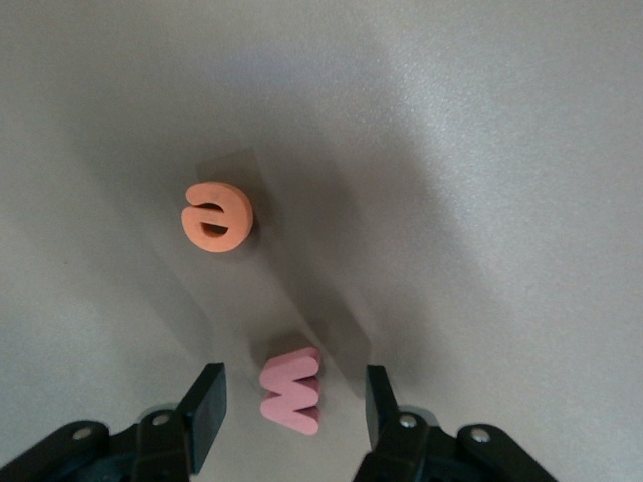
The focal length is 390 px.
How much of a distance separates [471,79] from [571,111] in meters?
0.04

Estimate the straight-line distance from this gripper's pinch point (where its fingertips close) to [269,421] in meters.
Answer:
0.02

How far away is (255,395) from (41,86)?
0.477ft

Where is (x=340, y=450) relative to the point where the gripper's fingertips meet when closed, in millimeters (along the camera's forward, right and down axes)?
(4, 18, 31)

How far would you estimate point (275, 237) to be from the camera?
0.488 feet

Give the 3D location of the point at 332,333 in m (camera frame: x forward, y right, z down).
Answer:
(0.156, 0.003, 0.037)

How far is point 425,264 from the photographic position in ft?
0.48

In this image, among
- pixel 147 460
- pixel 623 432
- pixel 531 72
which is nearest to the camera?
pixel 147 460

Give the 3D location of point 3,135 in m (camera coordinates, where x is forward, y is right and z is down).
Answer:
(0.147, -0.122, -0.041)

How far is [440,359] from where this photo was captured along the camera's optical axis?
0.508 feet

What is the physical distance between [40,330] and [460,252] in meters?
0.18

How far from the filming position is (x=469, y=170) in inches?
5.41

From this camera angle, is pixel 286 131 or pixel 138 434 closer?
pixel 138 434

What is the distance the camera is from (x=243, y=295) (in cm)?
15.5

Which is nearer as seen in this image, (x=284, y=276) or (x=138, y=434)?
(x=138, y=434)

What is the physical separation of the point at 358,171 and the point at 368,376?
2.99 inches

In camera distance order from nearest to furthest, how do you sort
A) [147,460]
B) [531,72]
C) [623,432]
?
1. [147,460]
2. [531,72]
3. [623,432]

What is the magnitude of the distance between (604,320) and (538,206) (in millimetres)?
52

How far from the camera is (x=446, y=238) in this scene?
144mm

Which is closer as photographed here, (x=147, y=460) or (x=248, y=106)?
(x=147, y=460)

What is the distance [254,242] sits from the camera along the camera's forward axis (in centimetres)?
15.0

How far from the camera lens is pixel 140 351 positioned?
16.4cm

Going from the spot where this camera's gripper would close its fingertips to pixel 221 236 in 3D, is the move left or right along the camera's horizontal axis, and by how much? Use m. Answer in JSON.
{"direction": "left", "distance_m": 0.027}

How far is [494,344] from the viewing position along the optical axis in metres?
0.15

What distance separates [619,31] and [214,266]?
0.527ft

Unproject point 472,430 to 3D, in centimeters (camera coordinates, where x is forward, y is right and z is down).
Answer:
(10.7, 4.1, 5.2)

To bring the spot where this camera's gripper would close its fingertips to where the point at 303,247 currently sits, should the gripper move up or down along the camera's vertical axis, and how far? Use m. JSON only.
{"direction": "up", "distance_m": 0.058}
